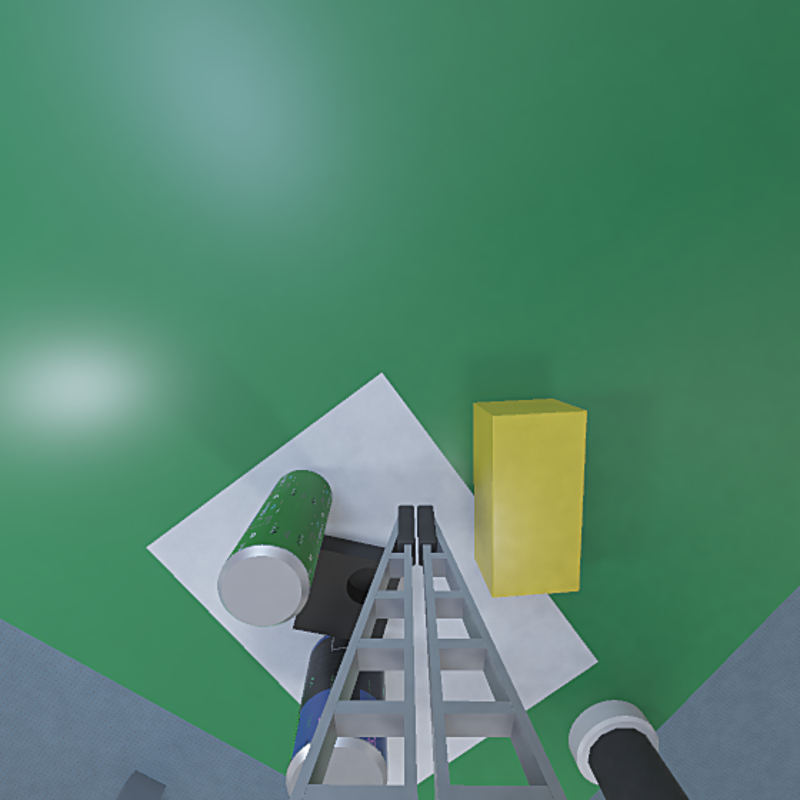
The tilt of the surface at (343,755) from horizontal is 1 deg.
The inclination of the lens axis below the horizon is 80 deg.
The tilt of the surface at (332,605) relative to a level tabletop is 0 deg.
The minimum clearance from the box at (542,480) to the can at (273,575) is 5.2 inches.
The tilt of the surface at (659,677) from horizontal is 0 deg.
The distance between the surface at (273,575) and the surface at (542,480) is 8.1 inches.
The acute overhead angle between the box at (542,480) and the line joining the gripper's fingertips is 88 deg.
